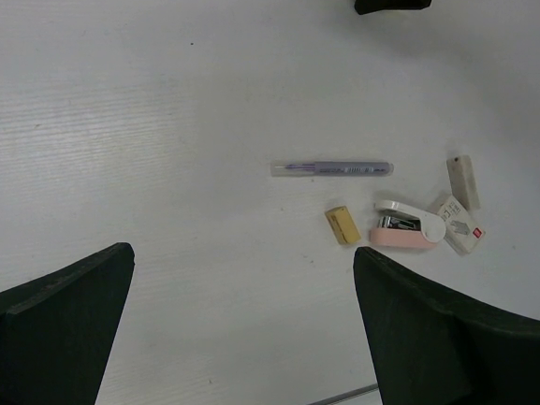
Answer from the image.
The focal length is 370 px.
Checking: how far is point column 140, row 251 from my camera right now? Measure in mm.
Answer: 286 millimetres
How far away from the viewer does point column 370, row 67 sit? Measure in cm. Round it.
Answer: 36 centimetres
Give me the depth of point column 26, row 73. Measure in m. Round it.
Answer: 0.28 metres
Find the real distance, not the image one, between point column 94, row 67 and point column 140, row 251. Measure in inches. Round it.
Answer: 6 inches
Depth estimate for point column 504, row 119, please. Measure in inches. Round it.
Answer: 16 inches
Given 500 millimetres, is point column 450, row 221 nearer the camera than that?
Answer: yes
